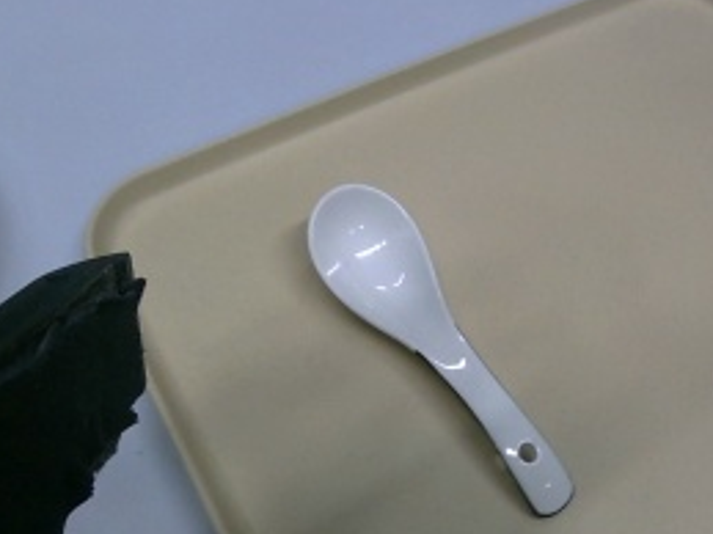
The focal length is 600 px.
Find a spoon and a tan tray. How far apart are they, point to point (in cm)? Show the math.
Spoon: pixel (430, 334), depth ≈ 22.1 cm
Tan tray: pixel (673, 136), depth ≈ 29.6 cm
Difference in the image plane ≈ 15.5 cm
Depth difference = 29.6 − 22.1 = 7.5 cm
Total distance = √(difference in the image plane² + depth difference²) = √(15.5² + 7.5²) = 17.2 cm
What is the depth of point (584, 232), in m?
0.259
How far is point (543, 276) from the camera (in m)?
0.245
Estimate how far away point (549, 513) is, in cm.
19.3
